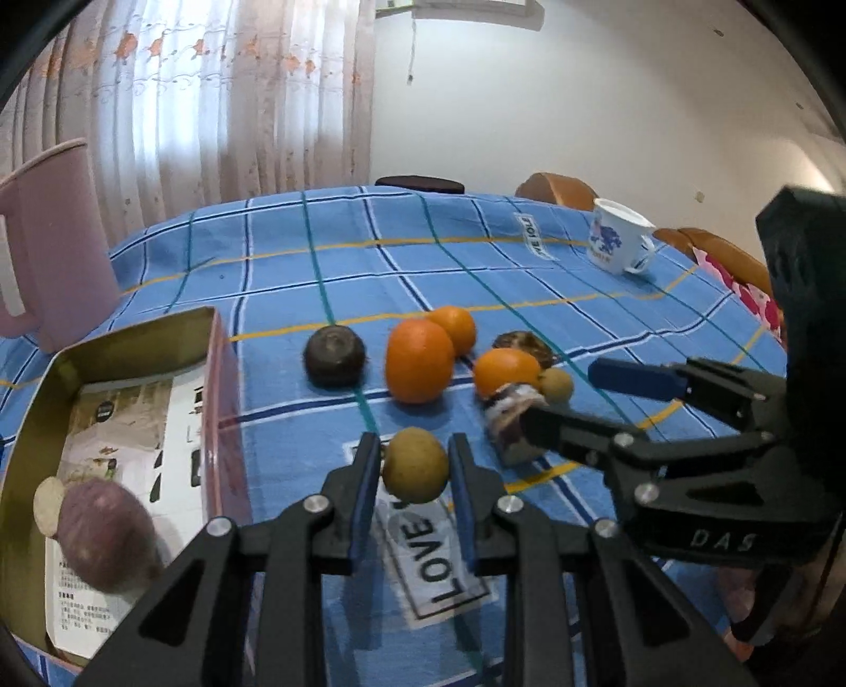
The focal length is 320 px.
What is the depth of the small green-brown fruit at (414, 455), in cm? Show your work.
Actual size ≈ 2.8 cm
Endpoints: (413, 427), (416, 504)
Apparent size = √((416 - 413)² + (504 - 427)²) = 77 px
Distance = focal length · actual size / apparent size = 320 · 2.8 / 77 = 11.6 cm
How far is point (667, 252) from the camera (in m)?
0.407
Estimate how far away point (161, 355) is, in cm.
17.2
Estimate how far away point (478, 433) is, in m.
0.170
